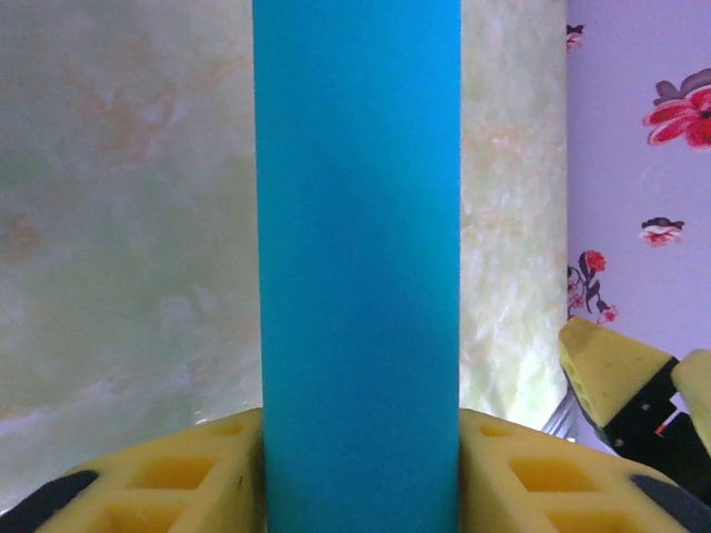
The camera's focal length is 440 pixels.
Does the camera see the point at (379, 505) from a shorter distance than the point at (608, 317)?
Yes
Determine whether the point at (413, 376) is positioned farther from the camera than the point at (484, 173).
No
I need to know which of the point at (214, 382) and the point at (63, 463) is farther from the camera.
point at (214, 382)
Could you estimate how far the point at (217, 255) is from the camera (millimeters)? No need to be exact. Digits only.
183
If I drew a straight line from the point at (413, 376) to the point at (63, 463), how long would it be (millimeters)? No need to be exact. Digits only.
144
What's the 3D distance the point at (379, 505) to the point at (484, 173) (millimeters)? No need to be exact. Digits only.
343
